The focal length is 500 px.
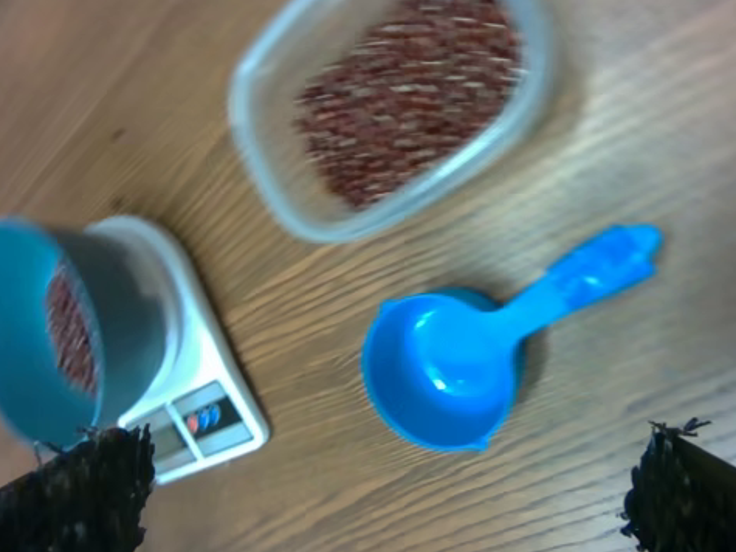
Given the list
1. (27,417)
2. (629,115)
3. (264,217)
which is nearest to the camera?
(629,115)

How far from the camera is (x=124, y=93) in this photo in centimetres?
42.4

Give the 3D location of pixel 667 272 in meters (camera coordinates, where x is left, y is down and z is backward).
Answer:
(-0.153, -0.002, -0.247)

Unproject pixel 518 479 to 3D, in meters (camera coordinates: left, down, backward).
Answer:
(-0.093, 0.126, -0.306)

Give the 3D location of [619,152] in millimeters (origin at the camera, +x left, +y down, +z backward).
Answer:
(-129, -63, -249)

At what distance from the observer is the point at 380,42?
274 mm

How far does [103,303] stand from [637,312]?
1.035 feet

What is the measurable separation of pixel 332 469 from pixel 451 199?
8.63 inches

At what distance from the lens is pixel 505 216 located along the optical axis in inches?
11.20

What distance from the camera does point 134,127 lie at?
0.42 m

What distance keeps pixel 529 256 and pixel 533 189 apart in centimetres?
3.8

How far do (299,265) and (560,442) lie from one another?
20.6cm

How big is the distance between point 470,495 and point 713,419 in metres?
0.15

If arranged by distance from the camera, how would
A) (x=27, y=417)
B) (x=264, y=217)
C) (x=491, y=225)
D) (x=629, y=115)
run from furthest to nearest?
(x=27, y=417) > (x=264, y=217) > (x=491, y=225) > (x=629, y=115)

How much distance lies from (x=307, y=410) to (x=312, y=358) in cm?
4.1

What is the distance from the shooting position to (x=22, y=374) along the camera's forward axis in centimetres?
41.6

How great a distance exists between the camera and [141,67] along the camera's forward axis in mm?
409

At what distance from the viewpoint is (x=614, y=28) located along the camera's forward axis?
0.793ft

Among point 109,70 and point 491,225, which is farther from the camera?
point 109,70

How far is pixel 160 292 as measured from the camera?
1.245 feet

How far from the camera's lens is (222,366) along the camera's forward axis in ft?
1.27

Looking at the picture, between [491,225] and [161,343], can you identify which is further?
[161,343]

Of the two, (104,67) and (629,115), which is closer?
(629,115)
